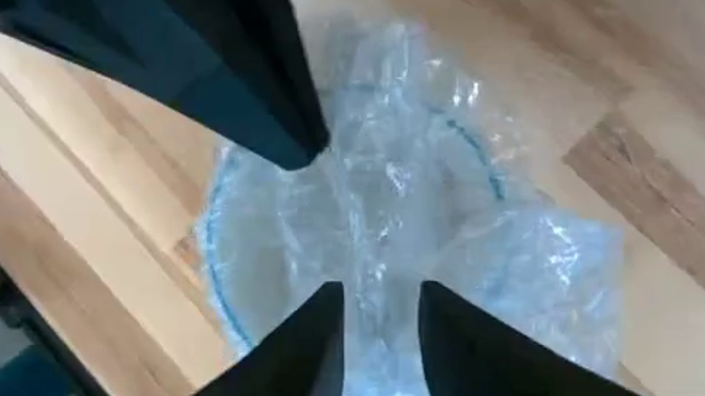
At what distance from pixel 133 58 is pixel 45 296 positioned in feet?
0.810

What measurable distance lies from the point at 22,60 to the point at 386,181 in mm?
235

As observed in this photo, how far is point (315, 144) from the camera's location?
0.410 feet

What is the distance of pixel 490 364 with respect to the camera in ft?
0.221

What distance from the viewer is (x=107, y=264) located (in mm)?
273

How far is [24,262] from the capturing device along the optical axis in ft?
0.946

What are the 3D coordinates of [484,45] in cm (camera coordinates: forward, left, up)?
(22.0, -6.0, 6.9)

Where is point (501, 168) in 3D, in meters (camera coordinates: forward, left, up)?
(0.219, -0.068, 0.013)

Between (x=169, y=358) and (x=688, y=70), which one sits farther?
(x=169, y=358)

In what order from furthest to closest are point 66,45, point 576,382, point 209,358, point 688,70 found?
point 209,358 > point 688,70 > point 66,45 > point 576,382

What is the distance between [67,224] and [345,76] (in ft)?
0.623

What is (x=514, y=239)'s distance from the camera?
0.715 feet

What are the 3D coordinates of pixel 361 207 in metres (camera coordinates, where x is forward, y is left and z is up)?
(0.230, -0.004, -0.005)

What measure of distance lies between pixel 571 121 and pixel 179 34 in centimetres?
17.5

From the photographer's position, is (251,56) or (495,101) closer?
(251,56)

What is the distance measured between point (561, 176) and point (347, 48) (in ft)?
0.383

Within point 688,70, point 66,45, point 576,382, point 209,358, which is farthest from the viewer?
point 209,358

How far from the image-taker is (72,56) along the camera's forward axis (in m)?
0.109

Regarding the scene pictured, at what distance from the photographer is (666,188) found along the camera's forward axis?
204 millimetres

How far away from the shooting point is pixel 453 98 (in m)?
0.224

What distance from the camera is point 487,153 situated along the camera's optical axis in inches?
8.69

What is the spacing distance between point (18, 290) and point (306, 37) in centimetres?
24.0
